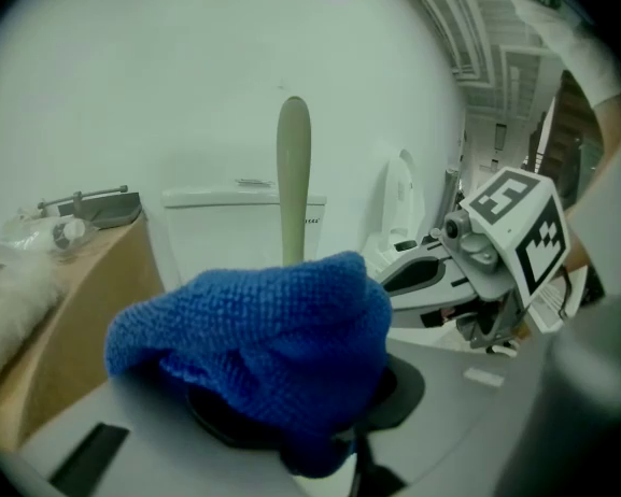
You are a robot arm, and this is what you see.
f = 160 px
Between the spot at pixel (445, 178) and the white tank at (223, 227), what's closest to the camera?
Closer: the white tank at (223, 227)
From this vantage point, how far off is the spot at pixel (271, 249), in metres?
Maybe 0.378 m.
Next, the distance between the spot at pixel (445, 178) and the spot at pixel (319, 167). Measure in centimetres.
Around 202.0 cm, point to point.
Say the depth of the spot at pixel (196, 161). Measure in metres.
I'd say 0.369 m.
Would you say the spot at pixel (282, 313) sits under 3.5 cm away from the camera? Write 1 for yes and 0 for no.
0
